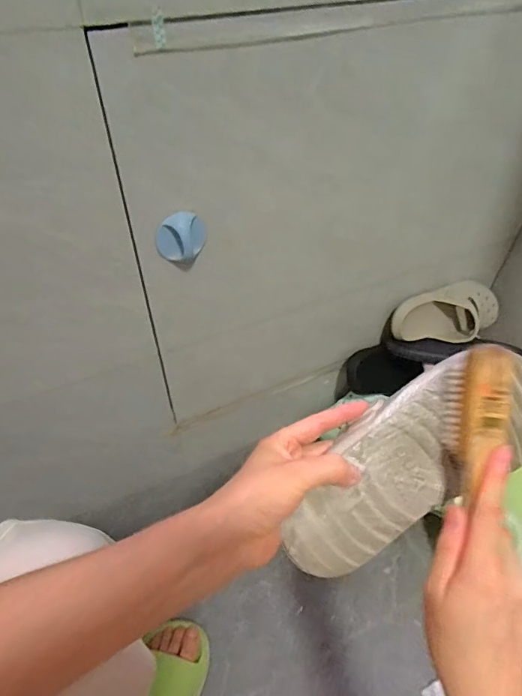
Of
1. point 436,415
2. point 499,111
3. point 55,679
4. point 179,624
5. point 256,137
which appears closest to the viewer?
point 55,679

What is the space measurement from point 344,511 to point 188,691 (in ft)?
1.673

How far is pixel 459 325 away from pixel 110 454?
0.711 m

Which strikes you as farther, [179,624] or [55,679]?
[179,624]

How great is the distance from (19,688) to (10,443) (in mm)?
471

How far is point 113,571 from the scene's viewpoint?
282 mm

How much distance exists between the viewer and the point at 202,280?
1.973 ft

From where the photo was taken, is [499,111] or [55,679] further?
[499,111]

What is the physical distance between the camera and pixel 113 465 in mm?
789

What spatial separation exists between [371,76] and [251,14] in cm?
16.3

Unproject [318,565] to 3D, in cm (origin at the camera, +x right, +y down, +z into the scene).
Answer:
(4.3, 16.3, 33.8)

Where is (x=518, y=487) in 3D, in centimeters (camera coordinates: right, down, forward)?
(53.4, 29.0, 93.1)

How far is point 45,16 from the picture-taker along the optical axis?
338mm

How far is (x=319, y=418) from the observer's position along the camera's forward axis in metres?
0.367

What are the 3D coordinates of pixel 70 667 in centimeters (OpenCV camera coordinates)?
(-11.5, 19.4, 27.2)

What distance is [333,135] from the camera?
0.536m

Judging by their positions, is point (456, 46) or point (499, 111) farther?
point (499, 111)

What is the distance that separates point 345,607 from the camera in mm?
752

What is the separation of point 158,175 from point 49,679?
43.1 centimetres

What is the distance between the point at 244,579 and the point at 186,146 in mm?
676

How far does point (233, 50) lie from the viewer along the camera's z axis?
42.0 cm

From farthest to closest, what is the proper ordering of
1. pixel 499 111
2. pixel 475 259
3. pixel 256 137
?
pixel 475 259
pixel 499 111
pixel 256 137

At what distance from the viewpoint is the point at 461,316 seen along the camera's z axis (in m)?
0.905
